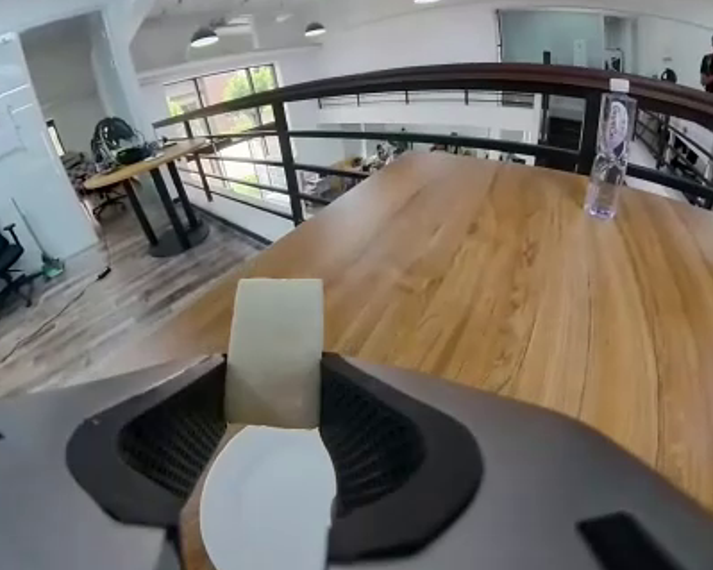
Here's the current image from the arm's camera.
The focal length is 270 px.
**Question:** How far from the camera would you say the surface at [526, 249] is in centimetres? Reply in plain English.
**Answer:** The distance from the camera to the surface at [526, 249] is 38.5 cm.

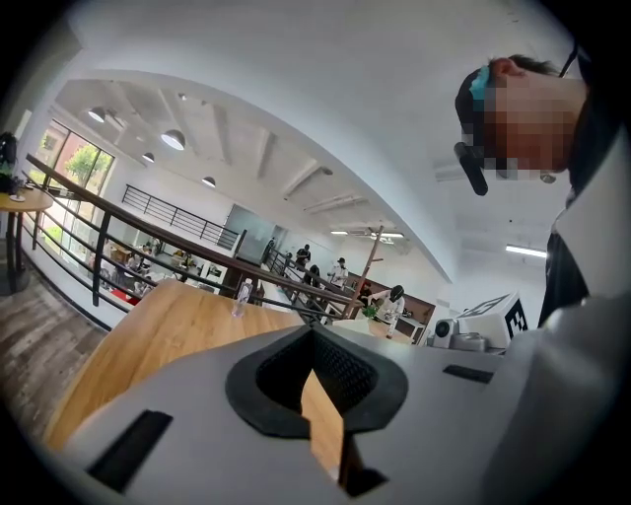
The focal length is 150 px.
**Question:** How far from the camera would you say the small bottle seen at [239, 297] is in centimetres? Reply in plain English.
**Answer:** The distance from the camera to the small bottle seen at [239, 297] is 75.6 cm.

